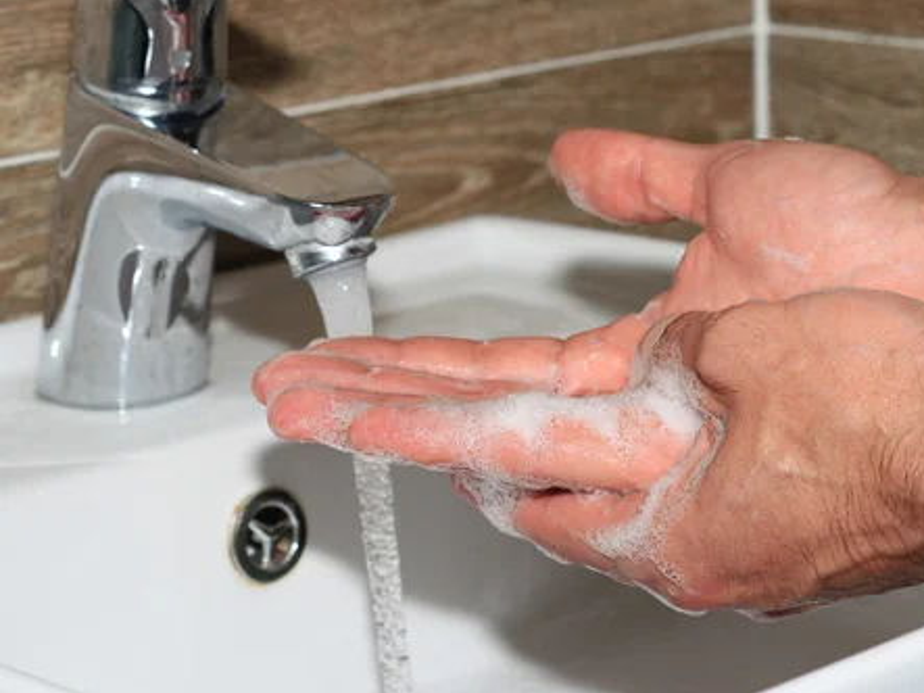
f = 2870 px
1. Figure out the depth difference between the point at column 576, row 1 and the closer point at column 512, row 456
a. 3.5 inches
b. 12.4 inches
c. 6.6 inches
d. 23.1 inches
b
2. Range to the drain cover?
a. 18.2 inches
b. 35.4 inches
b
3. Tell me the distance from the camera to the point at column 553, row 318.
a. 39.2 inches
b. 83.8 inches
a
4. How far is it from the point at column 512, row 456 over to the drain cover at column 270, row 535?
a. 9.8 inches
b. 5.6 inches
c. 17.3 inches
b
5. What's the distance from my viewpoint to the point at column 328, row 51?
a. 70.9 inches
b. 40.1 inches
b
